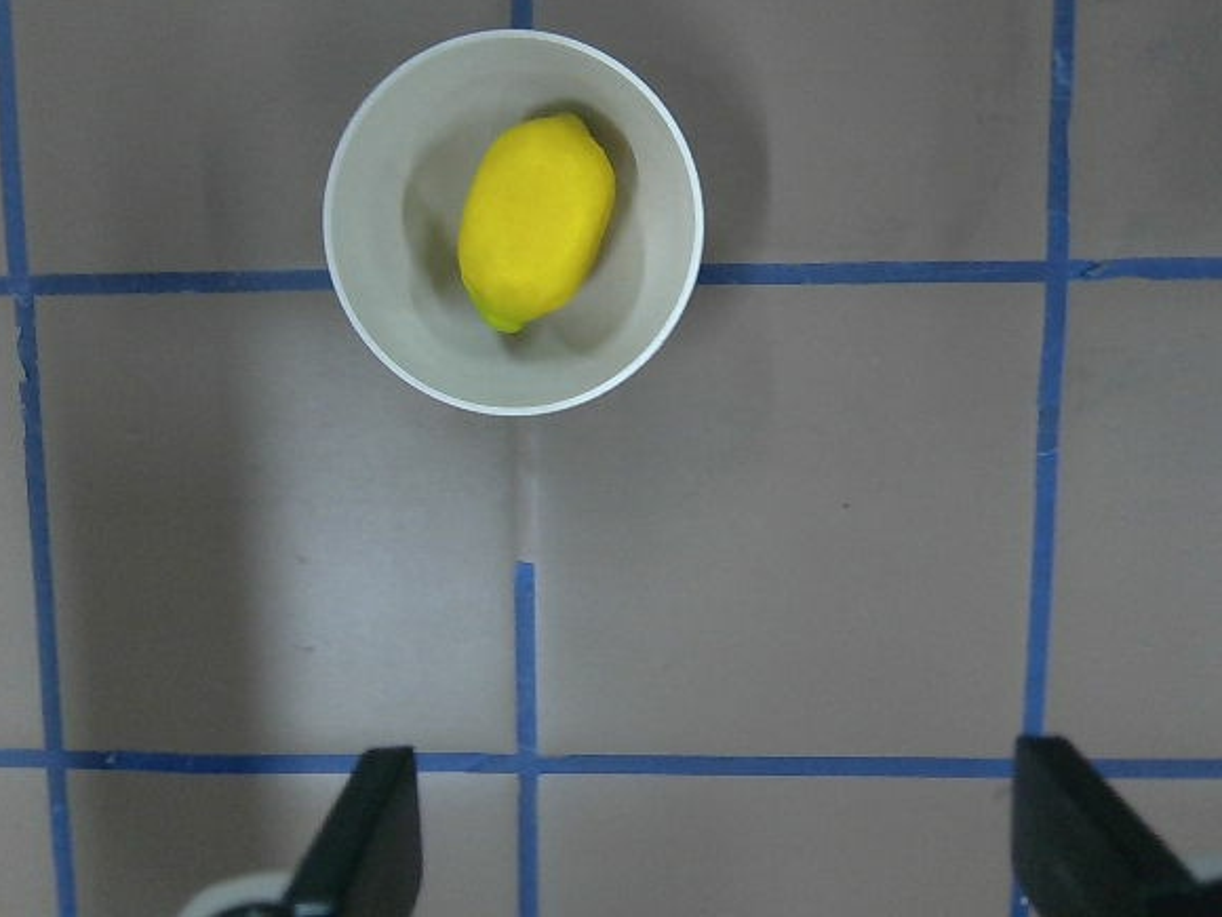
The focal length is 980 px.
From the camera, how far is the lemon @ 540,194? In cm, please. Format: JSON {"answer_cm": 39.8}
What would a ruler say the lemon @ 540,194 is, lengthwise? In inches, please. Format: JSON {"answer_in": 3.7}
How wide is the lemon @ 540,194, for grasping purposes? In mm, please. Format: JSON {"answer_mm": 57}
